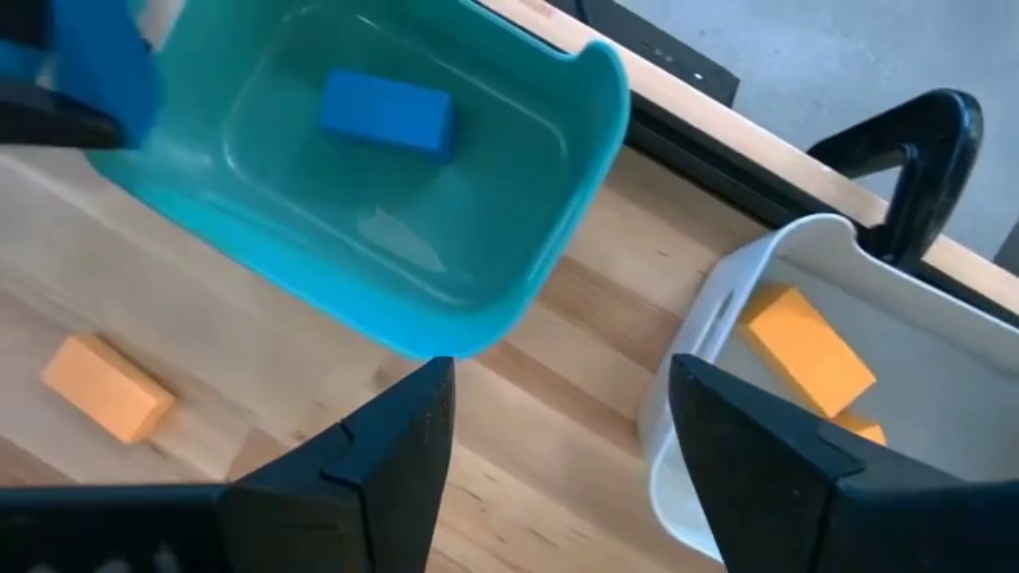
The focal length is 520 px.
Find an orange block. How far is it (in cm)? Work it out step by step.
Location: (89, 374)
Endpoints: (57, 350), (154, 422)
Size in the image = sqrt((154 - 57)^2 + (422 - 350)^2) = 121 px
Physical size ≈ 6.4 cm
Depth = focal length * physical size / size in the image = 520 * 6.4 / 121 = 27.5 cm
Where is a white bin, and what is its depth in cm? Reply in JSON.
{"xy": [940, 350], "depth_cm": 27.1}
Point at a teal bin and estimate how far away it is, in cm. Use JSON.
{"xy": [416, 245], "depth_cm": 28.1}
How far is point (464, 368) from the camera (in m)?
0.286
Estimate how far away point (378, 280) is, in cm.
27.3
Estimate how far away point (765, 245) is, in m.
0.207
